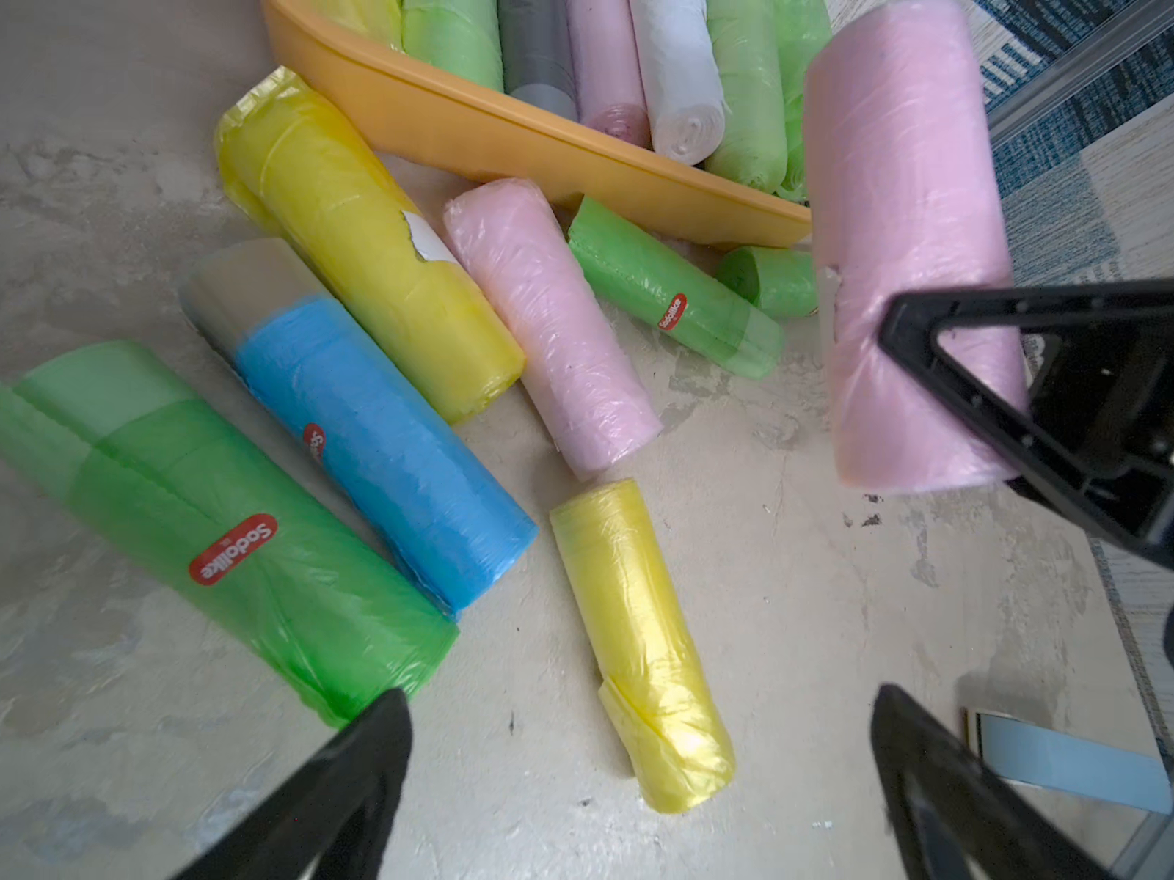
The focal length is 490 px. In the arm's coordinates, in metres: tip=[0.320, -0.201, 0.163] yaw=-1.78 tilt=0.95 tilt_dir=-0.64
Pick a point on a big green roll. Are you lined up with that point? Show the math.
Big green roll: pixel (103, 426)
Where the gripper would land, going straight down: (477, 663)
Gap right in the picture ≈ -0.123 m
Gap up in the picture ≈ 0.065 m
Picture right, in the arm's axes = (cos(yaw), sin(yaw)) = (cos(-1.78), sin(-1.78)) = (-0.208, -0.978)
Picture up, in the arm's axes = (-sin(yaw), cos(yaw)) = (0.978, -0.208)
Move = gap right * picture right + gap up * picture up = -0.123 * (-0.208, -0.978) + 0.065 * (0.978, -0.208) = (0.089, 0.107) m
New position = tip + move = (0.320, -0.201) + (0.089, 0.107) = (0.409, -0.094) m
Length of the move = sqrt(0.089^2 + 0.107^2) = 0.139 m
Lined up (within 0.02 m)? 0.139 >= 0.02, so no
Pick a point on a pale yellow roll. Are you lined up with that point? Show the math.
Pale yellow roll: pixel (308, 181)
Where the gripper would land, going straight down: (477, 663)
Gap right in the picture ≈ -0.092 m
Gap up in the picture ≈ 0.163 m
Picture right, in the arm's axes = (cos(yaw), sin(yaw)) = (cos(-1.78), sin(-1.78)) = (-0.208, -0.978)
Picture up, in the arm's axes = (-sin(yaw), cos(yaw)) = (0.978, -0.208)
Move = gap right * picture right + gap up * picture up = -0.092 * (-0.208, -0.978) + 0.163 * (0.978, -0.208) = (0.179, 0.056) m
New position = tip + move = (0.320, -0.201) + (0.179, 0.056) = (0.499, -0.145) m
Length of the move = sqrt(0.179^2 + 0.056^2) = 0.188 m
Lined up (within 0.02 m)? 0.188 >= 0.02, so no
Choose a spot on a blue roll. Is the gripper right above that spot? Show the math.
Blue roll: pixel (308, 361)
Where the gripper would land, going straight down: (477, 663)
Gap right in the picture ≈ -0.077 m
Gap up in the picture ≈ 0.095 m
Picture right, in the arm's axes = (cos(yaw), sin(yaw)) = (cos(-1.78), sin(-1.78)) = (-0.208, -0.978)
Picture up, in the arm's axes = (-sin(yaw), cos(yaw)) = (0.978, -0.208)
Move = gap right * picture right + gap up * picture up = -0.077 * (-0.208, -0.978) + 0.095 * (0.978, -0.208) = (0.109, 0.056) m
New position = tip + move = (0.320, -0.201) + (0.109, 0.056) = (0.429, -0.145) m
Length of the move = sqrt(0.109^2 + 0.056^2) = 0.123 m
Lined up (within 0.02 m)? 0.123 >= 0.02, so no
